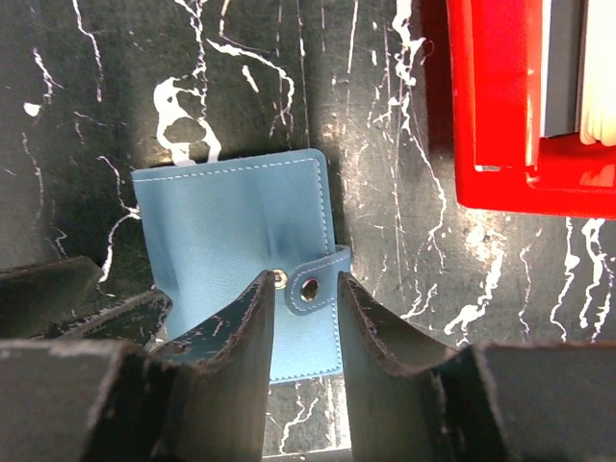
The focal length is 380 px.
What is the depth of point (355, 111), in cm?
16.1
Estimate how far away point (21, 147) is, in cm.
15.8
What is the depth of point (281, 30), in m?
0.150
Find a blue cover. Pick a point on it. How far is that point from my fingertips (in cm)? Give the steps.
Where the fingertips would meet: at (307, 284), depth ≈ 14.9 cm
Blue cover: at (223, 221), depth ≈ 15.4 cm
Forward = object depth - fingertip depth = 15.4 - 14.9 = 0.5 cm
Right of the fingertips ≈ -3.4 cm
Down from the fingertips ≈ -2.5 cm
Distance = sqrt(forward^2 + right^2 + down^2) = sqrt(0.5^2 + (-3.4)^2 + (-2.5)^2) = 4.2 cm
